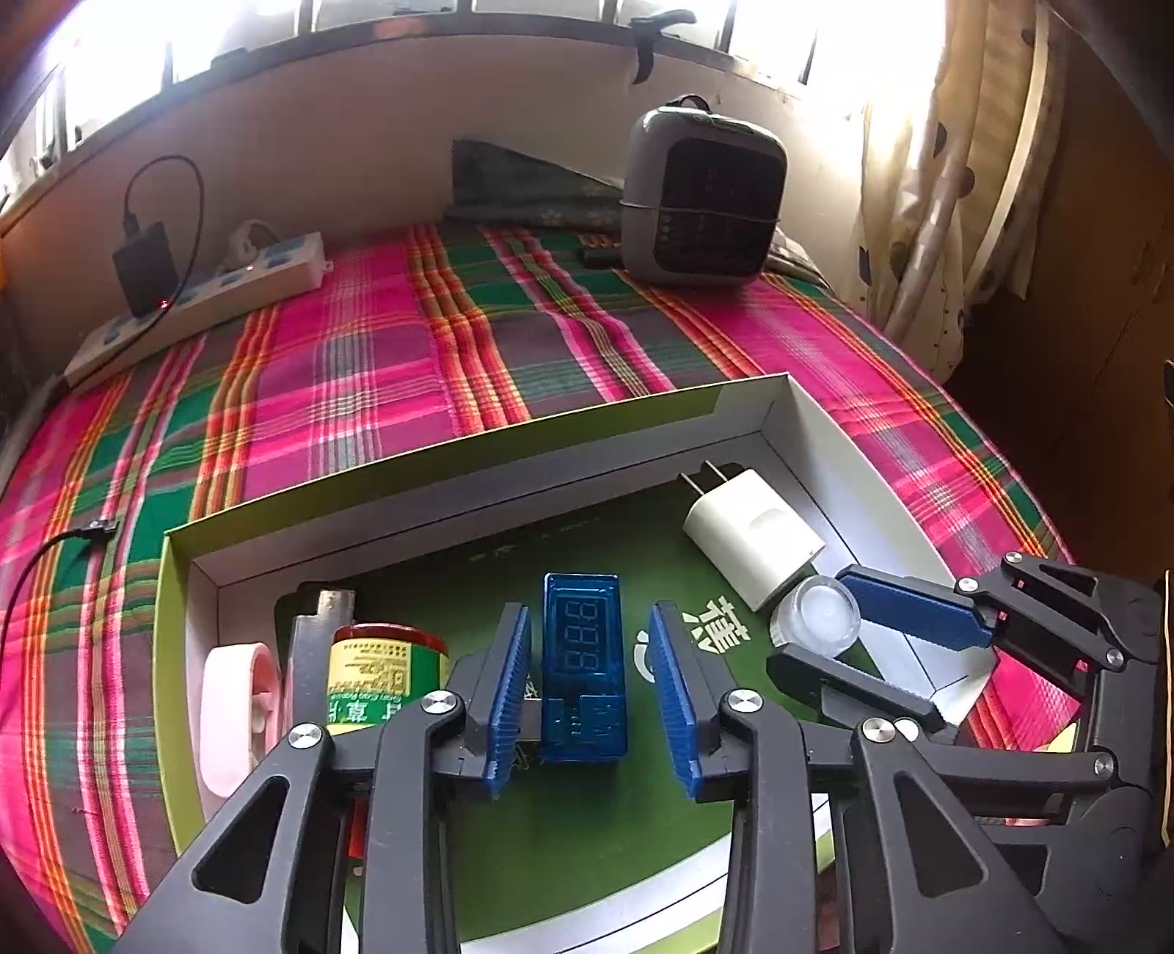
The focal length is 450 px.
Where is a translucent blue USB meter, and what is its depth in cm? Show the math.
Position in the image: (585, 710)
Edge pixels: (542, 668), (624, 668)
Apparent span = 624 − 542 = 82 px
Real span ≈ 2.1 cm
Distance = focal length × real span / apparent span = 450 × 2.1 / 82 = 11.5 cm
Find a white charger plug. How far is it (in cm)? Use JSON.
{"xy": [748, 531], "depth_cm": 13.8}
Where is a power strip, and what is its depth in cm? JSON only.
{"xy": [287, 269], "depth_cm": 23.7}
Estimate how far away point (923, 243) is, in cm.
33.2
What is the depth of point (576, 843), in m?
0.095
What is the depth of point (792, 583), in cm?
14.9
